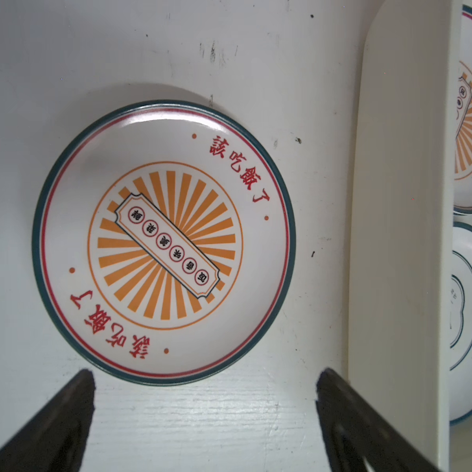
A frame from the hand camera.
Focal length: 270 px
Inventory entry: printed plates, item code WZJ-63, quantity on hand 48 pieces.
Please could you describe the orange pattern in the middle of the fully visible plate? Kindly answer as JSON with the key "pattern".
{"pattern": "sunburst of radiating stripes inside a circle"}
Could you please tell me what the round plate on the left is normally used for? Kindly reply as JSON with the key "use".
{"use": "serving food"}
Is the single plate at pixel (163, 241) within a radius of 30 cm around the gripper fingertips?
Yep.
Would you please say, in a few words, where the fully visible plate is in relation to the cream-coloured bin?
Next to the bin, on its left
The distance from the gripper fingertips to the plastic bin at pixel (401, 245) is what? I need it in centimetres. Tell me briefly.
About 16.7 cm straight-line.
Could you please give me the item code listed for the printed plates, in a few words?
WZJ-63
